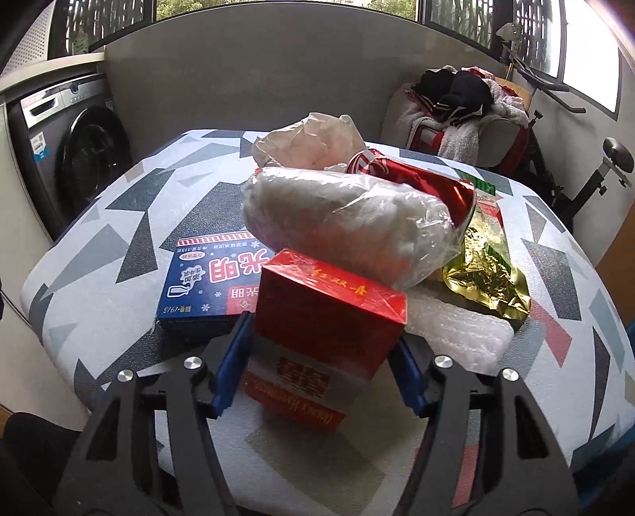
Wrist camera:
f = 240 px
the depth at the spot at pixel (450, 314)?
0.112 metres
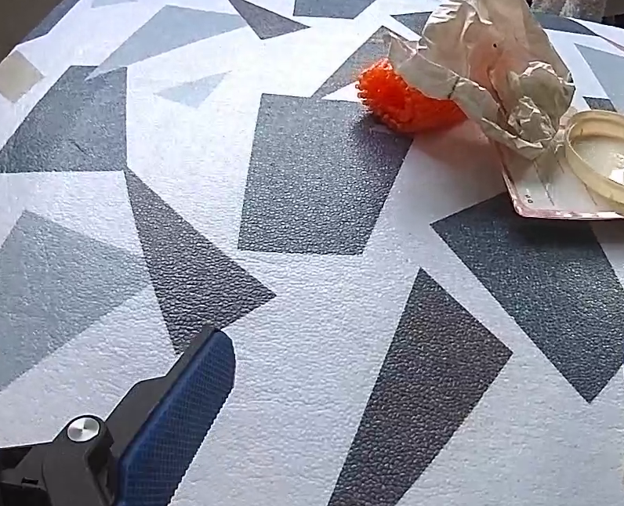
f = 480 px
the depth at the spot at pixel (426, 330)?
0.215 metres
